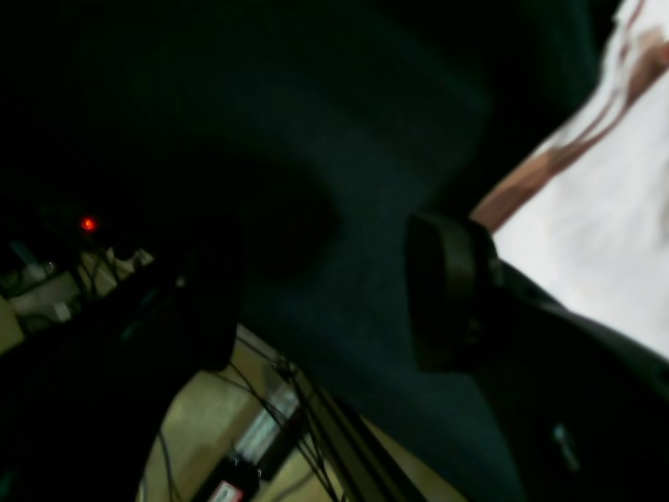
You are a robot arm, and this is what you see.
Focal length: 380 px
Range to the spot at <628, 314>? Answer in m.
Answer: 0.173 m
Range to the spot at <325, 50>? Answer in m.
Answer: 0.129 m
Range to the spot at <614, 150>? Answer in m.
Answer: 0.155 m
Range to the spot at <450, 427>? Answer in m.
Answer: 0.161 m
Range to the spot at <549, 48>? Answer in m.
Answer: 0.144 m
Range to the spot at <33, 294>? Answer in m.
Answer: 0.703 m
